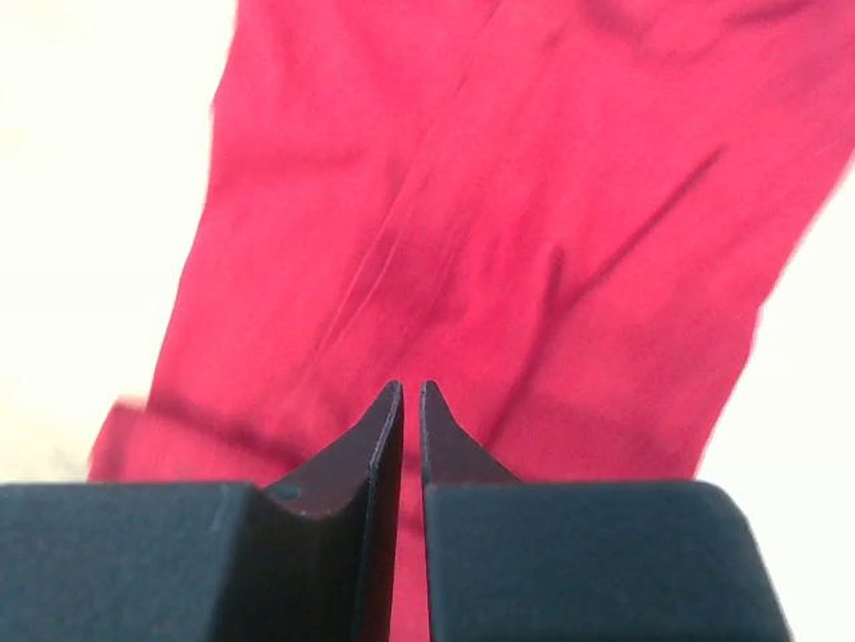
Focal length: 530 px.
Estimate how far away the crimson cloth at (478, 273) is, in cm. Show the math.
Physical span: about 23.6 cm
Edge pixels: (209, 185), (744, 360)
Span in pixels = sqrt((744 - 209)^2 + (360 - 185)^2) = 563 px
Depth = focal length * physical span / span in pixels = 530 * 23.6 / 563 = 22.2 cm
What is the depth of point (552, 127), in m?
0.20
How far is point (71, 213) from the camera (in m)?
0.26
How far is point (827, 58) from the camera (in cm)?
18.0
